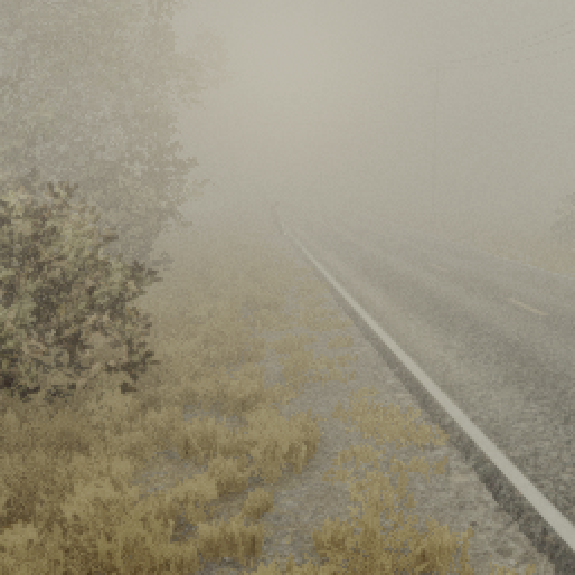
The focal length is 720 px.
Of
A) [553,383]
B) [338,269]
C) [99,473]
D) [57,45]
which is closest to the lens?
[99,473]

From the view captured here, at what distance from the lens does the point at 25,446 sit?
29.7 feet

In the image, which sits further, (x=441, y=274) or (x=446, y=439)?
(x=441, y=274)

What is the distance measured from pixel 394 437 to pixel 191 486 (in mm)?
2706

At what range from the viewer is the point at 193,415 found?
10.3 m

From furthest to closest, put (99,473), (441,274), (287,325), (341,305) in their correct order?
(441,274) → (341,305) → (287,325) → (99,473)

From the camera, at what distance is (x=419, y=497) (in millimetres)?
7204

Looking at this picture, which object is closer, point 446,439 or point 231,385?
point 446,439

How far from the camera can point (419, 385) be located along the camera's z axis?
10.5m

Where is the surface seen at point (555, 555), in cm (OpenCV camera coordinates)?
(222, 221, 576)

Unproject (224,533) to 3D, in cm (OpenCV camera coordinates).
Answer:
(-43, 202, 644)

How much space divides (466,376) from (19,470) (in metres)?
5.78

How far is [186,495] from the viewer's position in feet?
24.6

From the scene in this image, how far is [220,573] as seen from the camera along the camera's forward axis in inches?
244

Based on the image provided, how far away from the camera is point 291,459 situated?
317 inches

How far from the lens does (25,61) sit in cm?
2129

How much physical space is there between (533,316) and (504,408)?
5971 mm

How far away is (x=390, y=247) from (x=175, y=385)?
64.7ft

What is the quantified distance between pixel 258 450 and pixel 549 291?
12.3m

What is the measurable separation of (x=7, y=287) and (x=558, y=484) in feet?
24.2

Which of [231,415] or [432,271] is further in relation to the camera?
[432,271]

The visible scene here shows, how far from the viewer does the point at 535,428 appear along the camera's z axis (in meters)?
8.27

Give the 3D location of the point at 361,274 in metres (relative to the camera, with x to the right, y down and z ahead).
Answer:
(2.39, -0.42, 22.11)
